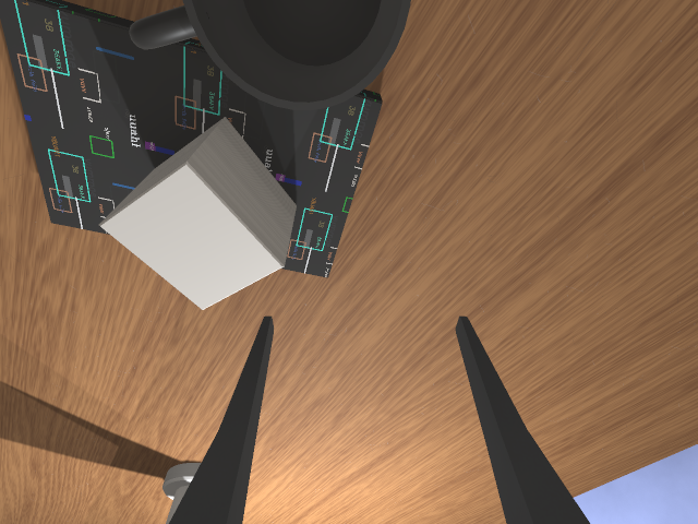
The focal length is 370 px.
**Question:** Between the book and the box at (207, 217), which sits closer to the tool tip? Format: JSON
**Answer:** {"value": "box"}

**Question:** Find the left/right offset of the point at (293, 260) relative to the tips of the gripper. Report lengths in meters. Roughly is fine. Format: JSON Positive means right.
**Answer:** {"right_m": -0.05}

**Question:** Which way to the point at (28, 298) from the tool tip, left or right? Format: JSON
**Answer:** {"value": "left"}

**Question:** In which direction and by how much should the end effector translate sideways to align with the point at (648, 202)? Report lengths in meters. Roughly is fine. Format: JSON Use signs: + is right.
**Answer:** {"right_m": 0.21}

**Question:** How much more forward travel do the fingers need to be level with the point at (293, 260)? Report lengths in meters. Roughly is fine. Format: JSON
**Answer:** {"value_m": 0.10}

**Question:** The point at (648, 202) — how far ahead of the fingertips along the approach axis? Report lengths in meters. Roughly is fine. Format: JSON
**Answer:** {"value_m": 0.12}

